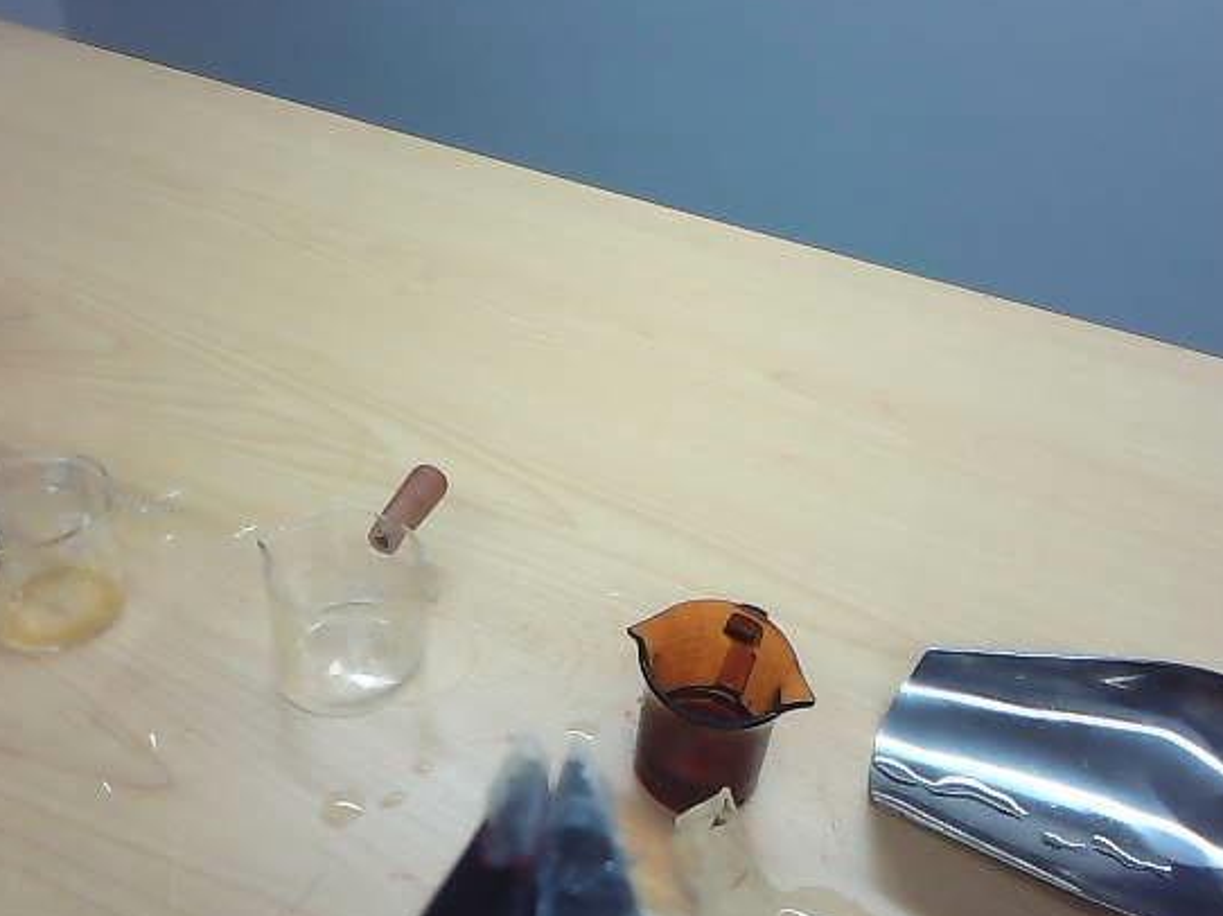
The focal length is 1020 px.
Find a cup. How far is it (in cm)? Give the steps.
Location: (348, 599)
Opposite edges: (272, 622), (435, 597)
Size in the image = sqrt((435 - 272)^2 + (622 - 597)^2) = 165 px
True size ≈ 7.0 cm
Distance from the camera = focal length * true size / size in the image = 1020 * 7.0 / 165 = 43.3 cm
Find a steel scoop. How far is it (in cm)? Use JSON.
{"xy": [1160, 790], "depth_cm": 39.9}
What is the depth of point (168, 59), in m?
0.975
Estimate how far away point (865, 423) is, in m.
0.624
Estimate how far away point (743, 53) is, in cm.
75.1
